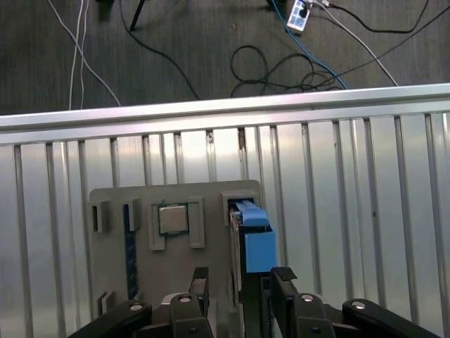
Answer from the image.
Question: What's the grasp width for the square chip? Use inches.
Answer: about 1.3 inches

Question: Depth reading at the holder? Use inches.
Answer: about 13.3 inches

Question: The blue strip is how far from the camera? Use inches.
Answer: about 12.4 inches

